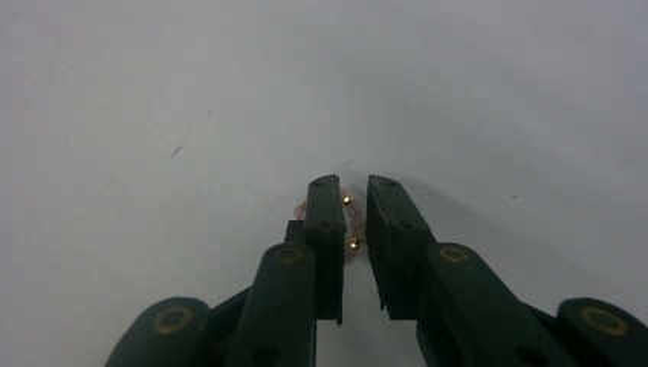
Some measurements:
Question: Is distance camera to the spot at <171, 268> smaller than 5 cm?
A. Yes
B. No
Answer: B. No

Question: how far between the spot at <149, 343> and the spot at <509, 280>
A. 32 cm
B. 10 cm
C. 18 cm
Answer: B. 10 cm

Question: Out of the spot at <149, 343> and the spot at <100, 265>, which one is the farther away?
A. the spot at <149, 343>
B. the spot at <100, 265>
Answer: B. the spot at <100, 265>

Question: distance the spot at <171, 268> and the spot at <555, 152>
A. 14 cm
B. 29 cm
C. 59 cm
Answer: A. 14 cm

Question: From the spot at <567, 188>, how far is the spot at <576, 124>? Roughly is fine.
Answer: 2 cm

